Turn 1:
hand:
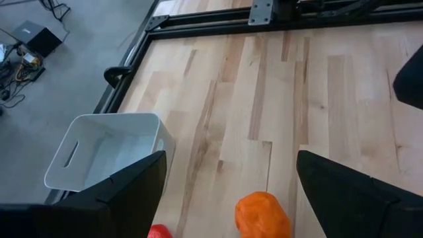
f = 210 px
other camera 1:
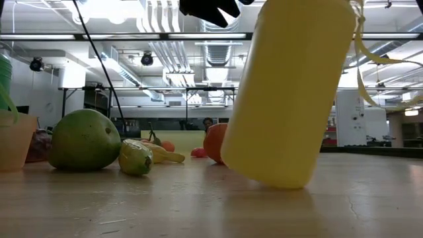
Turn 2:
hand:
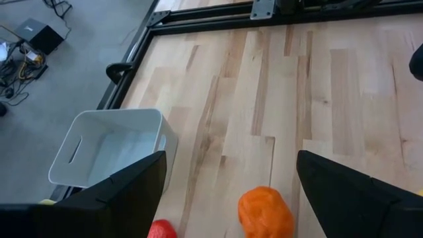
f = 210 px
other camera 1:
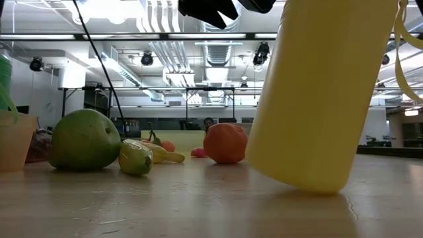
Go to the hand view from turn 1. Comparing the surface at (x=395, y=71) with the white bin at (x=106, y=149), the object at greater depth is the white bin at (x=106, y=149).
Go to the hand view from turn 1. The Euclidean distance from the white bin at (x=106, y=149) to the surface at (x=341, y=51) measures 20.5 in.
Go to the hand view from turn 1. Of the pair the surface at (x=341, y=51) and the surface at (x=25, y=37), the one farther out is the surface at (x=25, y=37).
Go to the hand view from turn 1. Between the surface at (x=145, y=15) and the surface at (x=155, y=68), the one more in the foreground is the surface at (x=155, y=68).
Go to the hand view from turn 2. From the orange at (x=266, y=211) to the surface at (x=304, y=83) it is 9.9 in.
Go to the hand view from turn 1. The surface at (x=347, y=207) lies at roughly 2.9 in from the camera.
